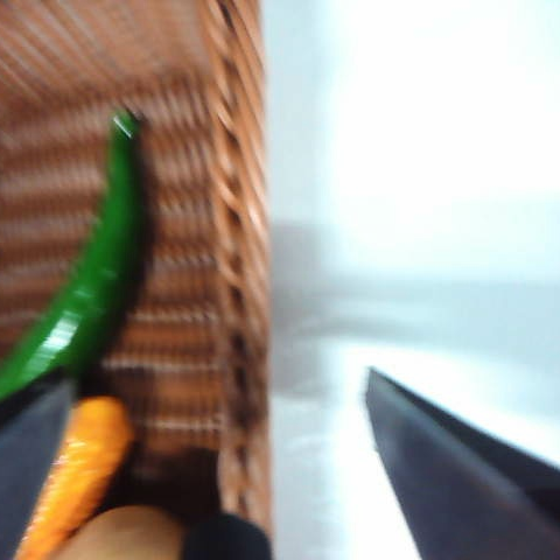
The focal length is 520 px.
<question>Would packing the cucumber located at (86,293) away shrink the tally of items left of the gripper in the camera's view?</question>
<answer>yes</answer>
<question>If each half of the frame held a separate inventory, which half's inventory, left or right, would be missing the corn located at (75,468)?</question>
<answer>right</answer>
